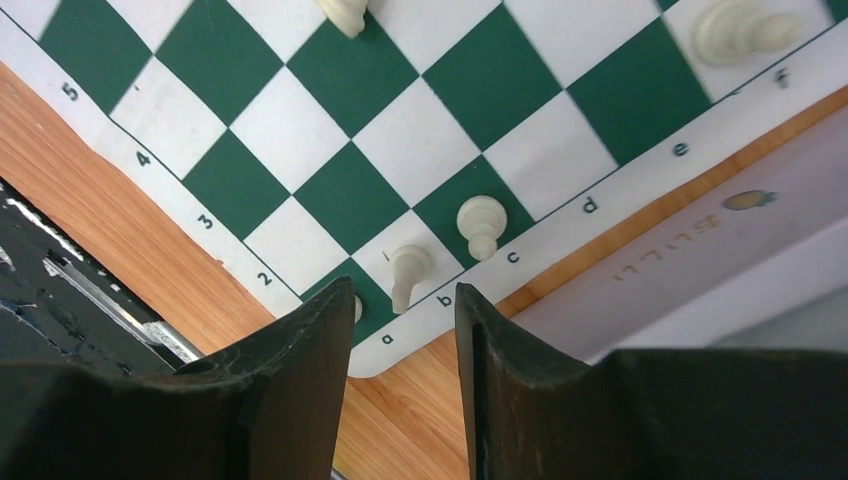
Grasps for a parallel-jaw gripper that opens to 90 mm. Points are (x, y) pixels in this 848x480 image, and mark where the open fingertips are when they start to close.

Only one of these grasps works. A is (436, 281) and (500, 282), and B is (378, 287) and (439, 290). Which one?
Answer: B

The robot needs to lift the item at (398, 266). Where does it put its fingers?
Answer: [[371, 284], [444, 289]]

